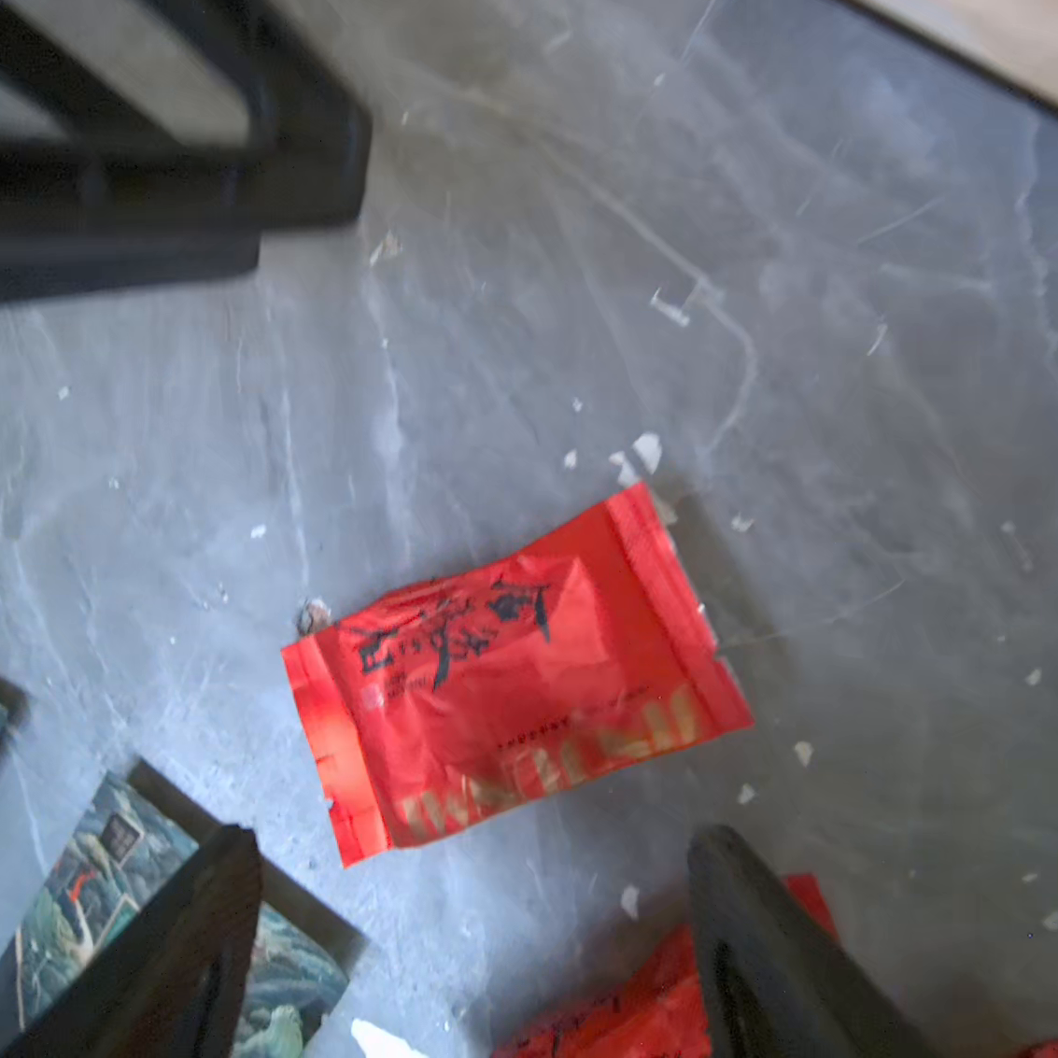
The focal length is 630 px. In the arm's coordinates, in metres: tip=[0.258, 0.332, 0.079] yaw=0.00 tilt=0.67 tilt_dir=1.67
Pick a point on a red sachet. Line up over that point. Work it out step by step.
Red sachet: pixel (541, 670)
Spot straight below the gripper: (485, 784)
Offset right in the image ≈ 0.013 m
Offset up in the image ≈ 0.024 m
Image right, in the arm's axes = (cos(yaw), sin(yaw)) = (cos(0.00), sin(0.00)) = (1.000, 0.000)
Image up, in the arm's axes = (-sin(yaw), cos(yaw)) = (0.000, 1.000)
Move = offset right * image right + offset up * image up = 0.013 * (1.000, 0.000) + 0.024 * (0.000, 1.000) = (0.013, 0.024) m
Goal = tip + move = (0.258, 0.332) + (0.013, 0.024) = (0.271, 0.356) m
Length of the move = sqrt(0.013^2 + 0.024^2) = 0.027 m
Lined up before moving (within 0.02 m)? 0.027 >= 0.02, so no
